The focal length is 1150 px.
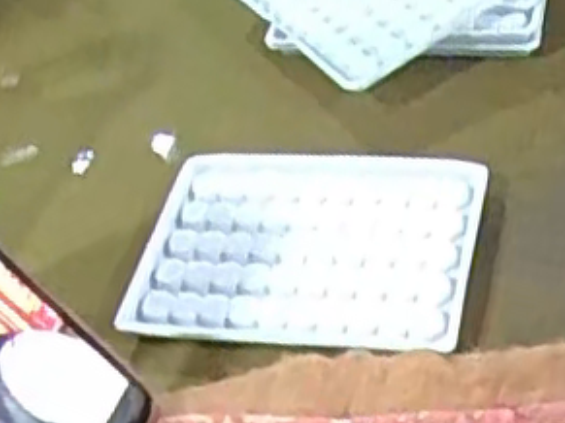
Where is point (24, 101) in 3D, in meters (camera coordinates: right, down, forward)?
(-0.127, -0.055, 0.582)

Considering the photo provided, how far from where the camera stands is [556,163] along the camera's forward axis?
470 millimetres

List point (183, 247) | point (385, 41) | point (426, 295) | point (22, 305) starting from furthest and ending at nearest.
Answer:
point (385, 41) > point (183, 247) > point (426, 295) > point (22, 305)

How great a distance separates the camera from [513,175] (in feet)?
1.530

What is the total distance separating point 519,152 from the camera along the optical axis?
0.473 metres

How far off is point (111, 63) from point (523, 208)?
23.4 cm

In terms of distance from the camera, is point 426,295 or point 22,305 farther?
point 426,295

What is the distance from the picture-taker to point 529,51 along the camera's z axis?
51.5 cm

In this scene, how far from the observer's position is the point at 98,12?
637 mm

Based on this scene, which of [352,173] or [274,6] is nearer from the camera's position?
[352,173]

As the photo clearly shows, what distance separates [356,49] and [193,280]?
0.140 m

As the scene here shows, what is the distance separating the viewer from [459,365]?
39.6 cm

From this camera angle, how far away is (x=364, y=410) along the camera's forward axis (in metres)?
0.385

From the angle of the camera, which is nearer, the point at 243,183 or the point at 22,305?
the point at 22,305

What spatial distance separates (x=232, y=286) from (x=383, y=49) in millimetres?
140

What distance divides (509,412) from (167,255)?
6.37 inches

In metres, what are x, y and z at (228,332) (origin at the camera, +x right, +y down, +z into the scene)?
(-0.020, 0.045, 0.435)

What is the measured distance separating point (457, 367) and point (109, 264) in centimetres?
16.0

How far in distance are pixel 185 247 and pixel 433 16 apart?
16.1 cm

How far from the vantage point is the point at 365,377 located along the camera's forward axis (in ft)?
1.301

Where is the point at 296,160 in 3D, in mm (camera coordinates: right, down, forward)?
(6, -22, 486)

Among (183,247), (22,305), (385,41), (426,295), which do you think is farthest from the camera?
(385,41)

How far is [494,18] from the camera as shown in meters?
0.518
